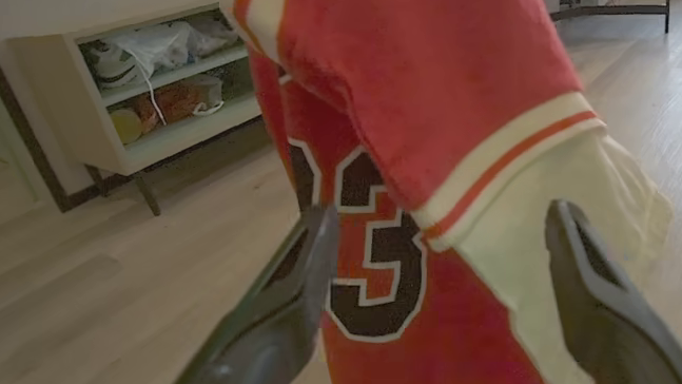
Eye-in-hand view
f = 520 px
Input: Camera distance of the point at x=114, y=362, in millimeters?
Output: 1004 mm
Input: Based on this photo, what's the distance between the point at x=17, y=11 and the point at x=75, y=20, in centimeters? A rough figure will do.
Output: 14 cm
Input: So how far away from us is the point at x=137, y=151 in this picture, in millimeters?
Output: 1586 mm
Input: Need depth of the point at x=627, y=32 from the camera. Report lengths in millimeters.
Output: 2069 mm
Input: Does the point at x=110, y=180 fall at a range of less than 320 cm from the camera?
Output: Yes
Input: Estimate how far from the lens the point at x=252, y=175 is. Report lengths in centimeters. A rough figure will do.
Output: 160 cm
